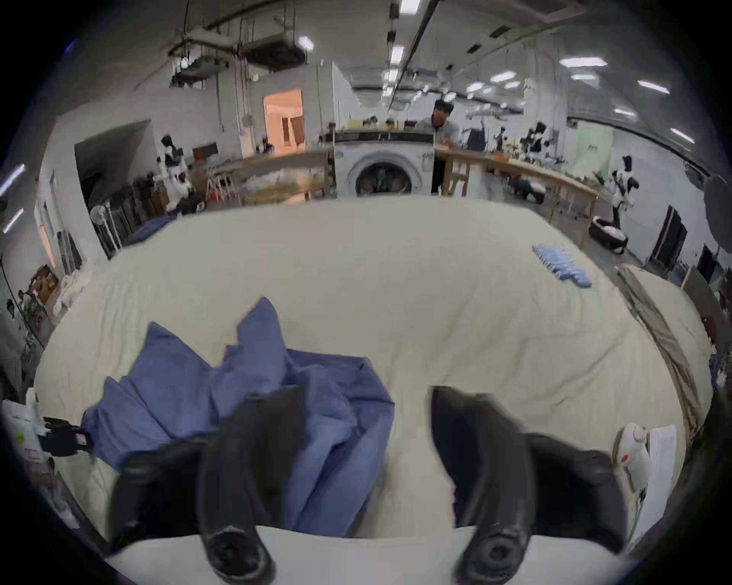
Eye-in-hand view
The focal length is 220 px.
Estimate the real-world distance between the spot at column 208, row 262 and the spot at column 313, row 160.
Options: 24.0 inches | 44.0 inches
44.0 inches
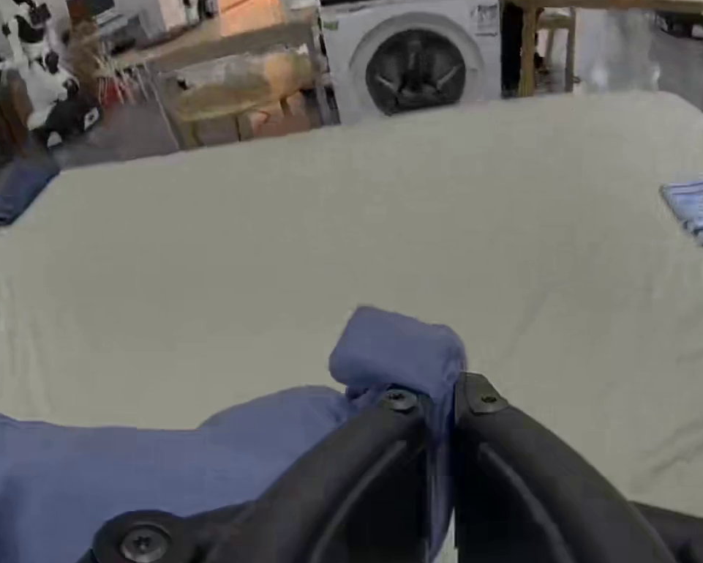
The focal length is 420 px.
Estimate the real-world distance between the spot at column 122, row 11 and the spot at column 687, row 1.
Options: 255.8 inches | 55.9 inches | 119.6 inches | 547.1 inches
255.8 inches
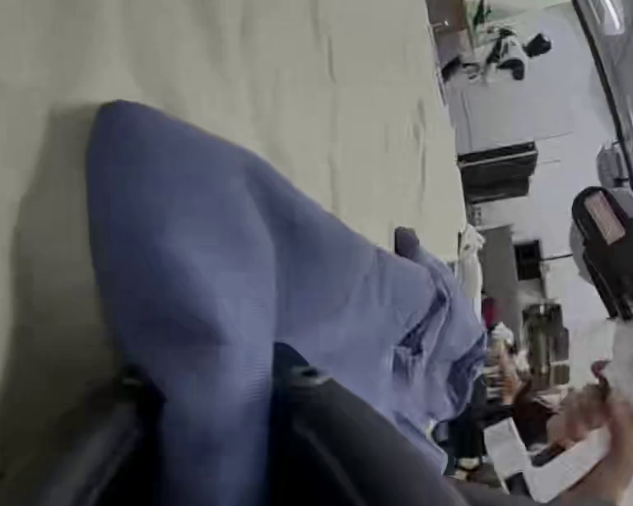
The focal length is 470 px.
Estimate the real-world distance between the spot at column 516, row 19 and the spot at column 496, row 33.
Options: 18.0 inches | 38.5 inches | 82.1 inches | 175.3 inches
38.5 inches
